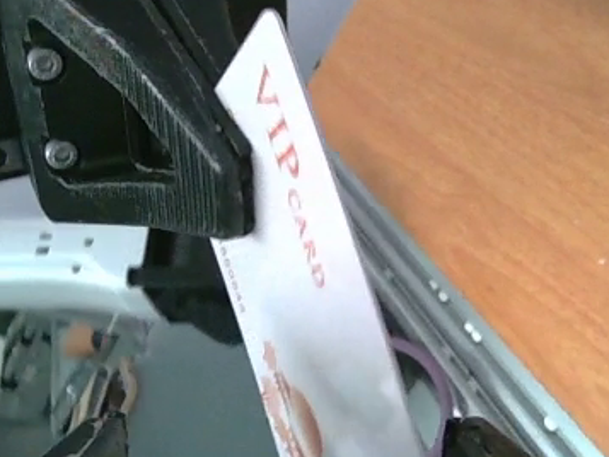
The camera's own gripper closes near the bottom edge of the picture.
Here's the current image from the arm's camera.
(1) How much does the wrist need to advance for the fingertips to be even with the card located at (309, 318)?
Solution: Around 10 mm to go.
